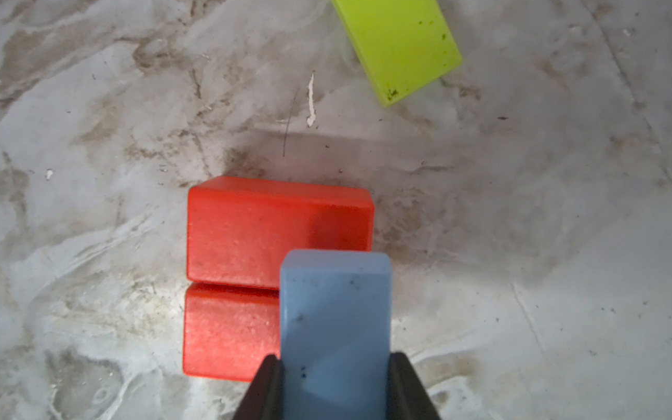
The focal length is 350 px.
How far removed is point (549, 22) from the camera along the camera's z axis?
0.124 meters

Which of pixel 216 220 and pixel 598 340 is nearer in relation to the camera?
pixel 216 220

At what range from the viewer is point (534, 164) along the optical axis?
5.30 inches

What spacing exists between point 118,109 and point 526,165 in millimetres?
162

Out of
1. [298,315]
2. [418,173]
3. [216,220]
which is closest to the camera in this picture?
[298,315]

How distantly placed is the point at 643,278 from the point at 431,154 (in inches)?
3.80

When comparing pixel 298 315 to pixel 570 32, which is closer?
pixel 298 315

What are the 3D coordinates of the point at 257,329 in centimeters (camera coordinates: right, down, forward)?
(-2.6, 3.6, 11.9)

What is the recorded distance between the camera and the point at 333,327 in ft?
0.301

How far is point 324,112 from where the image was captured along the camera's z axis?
0.133m

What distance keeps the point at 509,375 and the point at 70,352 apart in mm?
187

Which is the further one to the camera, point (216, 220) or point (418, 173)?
point (418, 173)

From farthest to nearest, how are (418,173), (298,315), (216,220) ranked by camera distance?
(418,173) → (216,220) → (298,315)

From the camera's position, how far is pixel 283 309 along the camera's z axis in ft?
0.302

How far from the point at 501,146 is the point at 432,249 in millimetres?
46

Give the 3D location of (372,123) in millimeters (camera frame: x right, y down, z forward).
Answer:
(14, -32, 134)

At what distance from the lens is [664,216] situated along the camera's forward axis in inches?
5.40

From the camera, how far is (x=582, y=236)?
140mm

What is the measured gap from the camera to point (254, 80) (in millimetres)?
132

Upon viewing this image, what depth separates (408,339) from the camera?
5.94 inches

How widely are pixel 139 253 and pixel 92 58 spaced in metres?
0.075

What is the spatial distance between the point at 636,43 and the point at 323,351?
150 millimetres

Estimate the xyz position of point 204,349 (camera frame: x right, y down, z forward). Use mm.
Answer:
(-44, 43, 121)
